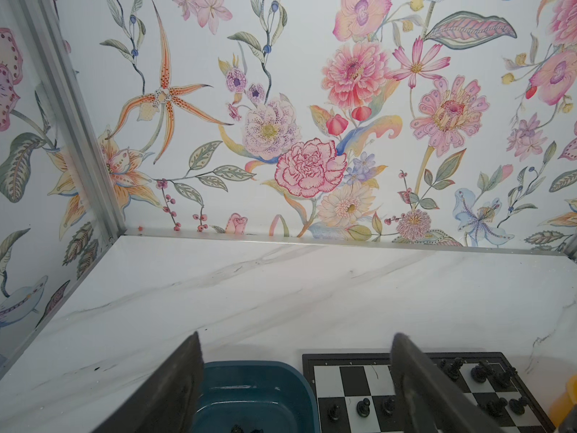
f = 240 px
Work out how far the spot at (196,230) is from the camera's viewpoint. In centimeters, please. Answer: 61.0 centimeters
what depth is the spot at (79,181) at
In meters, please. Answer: 0.495 meters
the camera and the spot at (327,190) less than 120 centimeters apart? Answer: Yes
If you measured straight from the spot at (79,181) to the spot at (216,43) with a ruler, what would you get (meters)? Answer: 0.369 meters
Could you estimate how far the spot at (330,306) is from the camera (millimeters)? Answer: 446 millimeters
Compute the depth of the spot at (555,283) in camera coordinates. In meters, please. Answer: 0.530 meters
